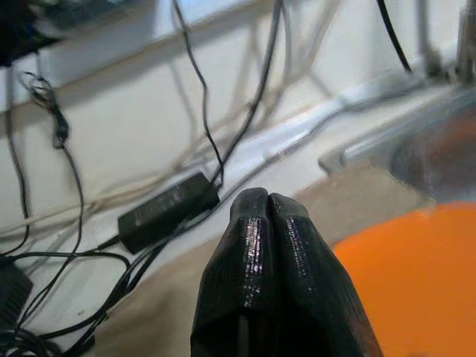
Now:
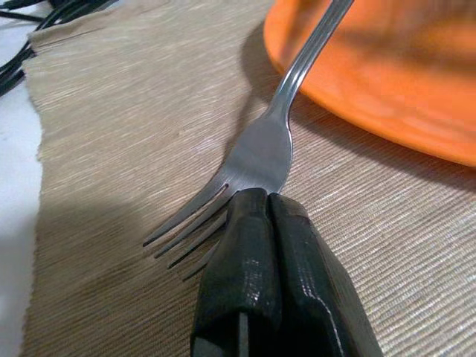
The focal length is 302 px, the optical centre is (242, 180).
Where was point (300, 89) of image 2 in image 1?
out of view
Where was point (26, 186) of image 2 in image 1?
out of view
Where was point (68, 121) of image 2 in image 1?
out of view
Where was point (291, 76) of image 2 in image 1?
out of view
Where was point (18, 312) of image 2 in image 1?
out of view
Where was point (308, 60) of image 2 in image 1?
out of view
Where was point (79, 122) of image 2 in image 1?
out of view
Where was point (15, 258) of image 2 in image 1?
out of view
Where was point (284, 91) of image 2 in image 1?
out of view
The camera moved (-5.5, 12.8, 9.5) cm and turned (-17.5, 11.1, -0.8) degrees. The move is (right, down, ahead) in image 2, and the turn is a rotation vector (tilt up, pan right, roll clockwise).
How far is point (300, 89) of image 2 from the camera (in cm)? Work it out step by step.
In image 1: out of view, so can't triangulate
Depth ~ 13.2 cm
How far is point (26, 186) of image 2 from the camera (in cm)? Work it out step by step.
In image 1: out of view, so can't triangulate
Depth ~ 14.1 cm
